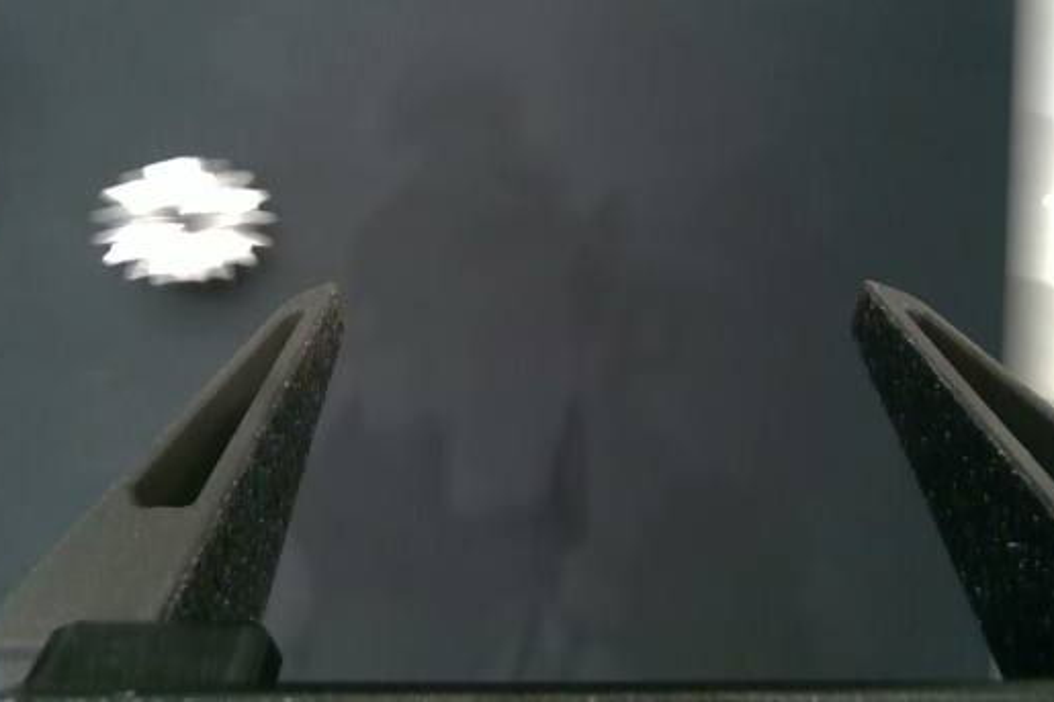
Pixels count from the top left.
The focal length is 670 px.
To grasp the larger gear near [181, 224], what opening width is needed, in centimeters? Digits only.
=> 6.8
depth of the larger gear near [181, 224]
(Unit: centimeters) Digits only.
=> 27.6
